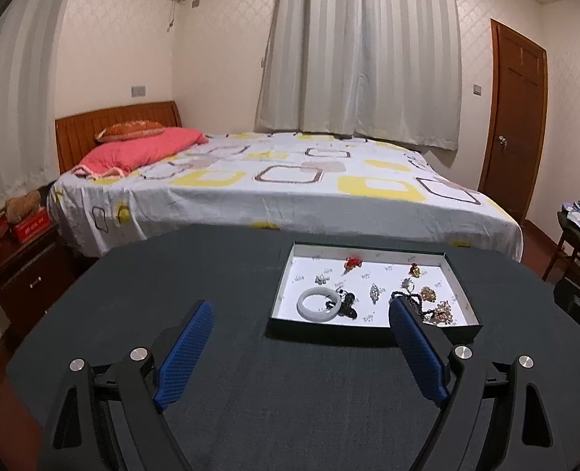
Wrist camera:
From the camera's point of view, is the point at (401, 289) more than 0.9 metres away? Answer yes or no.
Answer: no
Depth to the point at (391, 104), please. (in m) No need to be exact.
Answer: roughly 1.61 metres
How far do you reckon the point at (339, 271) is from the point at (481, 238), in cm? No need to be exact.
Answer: roughly 50 centimetres
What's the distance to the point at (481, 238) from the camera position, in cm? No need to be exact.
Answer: roughly 59 centimetres
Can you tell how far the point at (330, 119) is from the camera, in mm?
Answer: roughly 1784 millimetres
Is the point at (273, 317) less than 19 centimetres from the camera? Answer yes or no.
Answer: no
